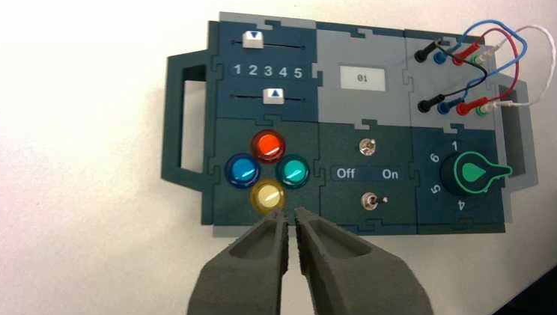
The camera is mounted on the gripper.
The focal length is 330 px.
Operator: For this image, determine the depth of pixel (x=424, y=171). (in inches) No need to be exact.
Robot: It's about 13 inches away.
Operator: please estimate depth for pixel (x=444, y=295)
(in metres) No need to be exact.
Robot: I'd say 0.40 metres.
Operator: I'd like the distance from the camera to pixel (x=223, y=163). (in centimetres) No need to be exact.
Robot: 29 centimetres, roughly.
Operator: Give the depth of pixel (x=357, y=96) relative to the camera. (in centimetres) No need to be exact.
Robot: I'd say 33 centimetres.
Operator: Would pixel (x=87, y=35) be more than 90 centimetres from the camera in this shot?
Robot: nope
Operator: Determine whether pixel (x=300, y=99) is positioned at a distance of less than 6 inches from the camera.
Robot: nope
